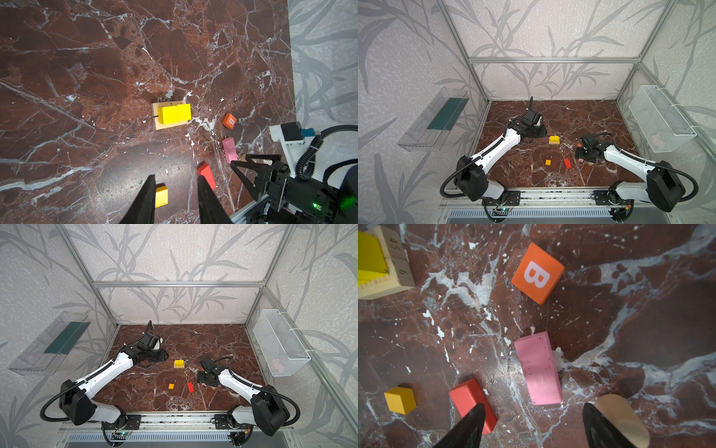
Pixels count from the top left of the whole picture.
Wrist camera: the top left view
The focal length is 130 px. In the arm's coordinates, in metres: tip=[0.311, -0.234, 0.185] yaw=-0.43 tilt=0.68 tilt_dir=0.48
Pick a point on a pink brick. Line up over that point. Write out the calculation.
Pink brick: at (229, 150)
Spot straight below the gripper: (138, 143)
Error right in the picture ≈ 0.235 m
Error up in the picture ≈ -0.035 m
Picture right, in the arm's axes = (cos(yaw), sin(yaw)) = (cos(-0.43), sin(-0.43)) = (0.909, -0.417)
Picture up, in the arm's axes = (-sin(yaw), cos(yaw)) = (0.417, 0.909)
Move = error right × picture right + error up × picture up = 0.235 × (0.909, -0.417) + (-0.035) × (0.417, 0.909) = (0.199, -0.130) m
Goal = tip + move = (0.311, -0.234) + (0.199, -0.130) = (0.510, -0.364) m
Distance to move = √(0.199² + (-0.130)²) = 0.238 m
Lined up already (within 0.02 m)? 0.238 ≥ 0.02, so no
